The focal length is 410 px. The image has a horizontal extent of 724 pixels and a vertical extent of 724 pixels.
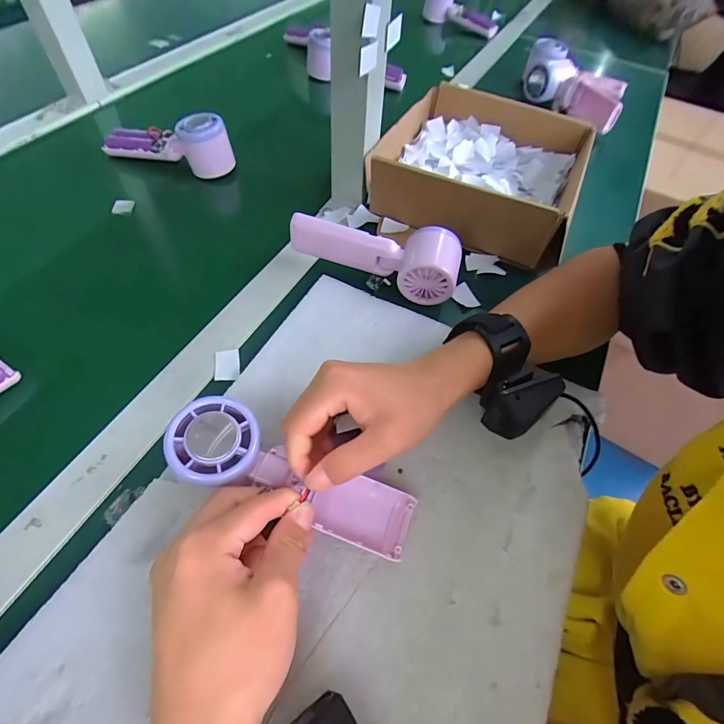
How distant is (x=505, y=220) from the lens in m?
0.407

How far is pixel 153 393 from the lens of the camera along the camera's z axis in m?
0.335

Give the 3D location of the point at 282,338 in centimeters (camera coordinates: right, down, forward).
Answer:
(-7.2, -2.1, 36.6)

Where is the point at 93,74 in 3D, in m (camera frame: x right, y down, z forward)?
(-0.373, -0.398, 0.565)

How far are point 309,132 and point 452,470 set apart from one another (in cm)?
59.3

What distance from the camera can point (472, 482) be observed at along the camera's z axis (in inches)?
11.84

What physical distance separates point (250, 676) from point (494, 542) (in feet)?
0.576

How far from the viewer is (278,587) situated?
0.190 metres

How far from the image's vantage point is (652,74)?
78.8 cm

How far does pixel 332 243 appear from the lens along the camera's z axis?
39.1 cm

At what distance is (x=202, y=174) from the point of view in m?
0.500

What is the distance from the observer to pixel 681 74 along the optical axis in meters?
1.121

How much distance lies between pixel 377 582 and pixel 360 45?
41.0cm

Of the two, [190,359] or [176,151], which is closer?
[190,359]

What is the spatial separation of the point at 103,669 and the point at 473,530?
23.3 cm

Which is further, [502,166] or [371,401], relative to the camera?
[502,166]

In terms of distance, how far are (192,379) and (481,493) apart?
25.0 centimetres

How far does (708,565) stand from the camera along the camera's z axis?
0.637ft

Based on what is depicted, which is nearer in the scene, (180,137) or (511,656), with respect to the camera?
(511,656)

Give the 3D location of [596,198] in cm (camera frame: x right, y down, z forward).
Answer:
(56.7, -39.5, 98.5)

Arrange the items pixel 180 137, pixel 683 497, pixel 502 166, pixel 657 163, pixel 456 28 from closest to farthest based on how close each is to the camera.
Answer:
pixel 683 497, pixel 180 137, pixel 502 166, pixel 657 163, pixel 456 28

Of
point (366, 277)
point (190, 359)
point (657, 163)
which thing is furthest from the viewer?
point (657, 163)

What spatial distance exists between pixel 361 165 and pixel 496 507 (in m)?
0.358
